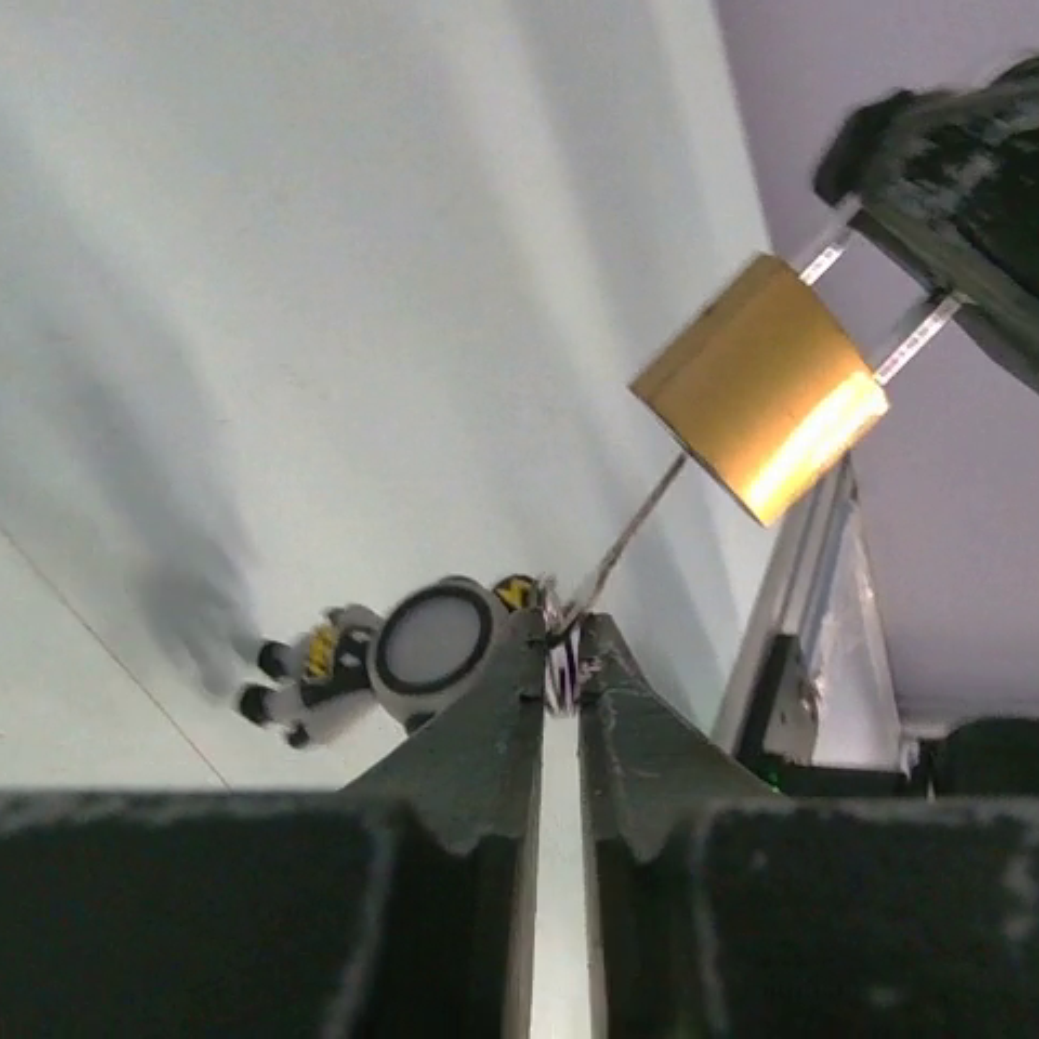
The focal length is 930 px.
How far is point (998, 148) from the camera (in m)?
0.120
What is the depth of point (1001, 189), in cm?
12.2
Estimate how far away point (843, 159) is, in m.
0.121
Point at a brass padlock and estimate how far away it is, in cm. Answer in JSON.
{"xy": [756, 388], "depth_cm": 12.2}
